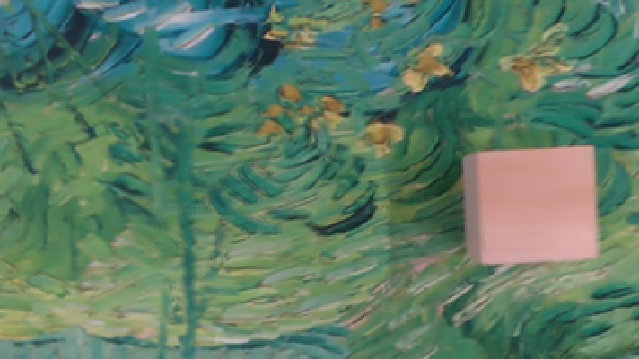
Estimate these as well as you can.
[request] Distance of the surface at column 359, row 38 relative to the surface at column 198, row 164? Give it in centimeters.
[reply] approx. 11.9 centimeters
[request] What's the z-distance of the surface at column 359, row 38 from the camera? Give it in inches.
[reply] approx. 18.7 inches
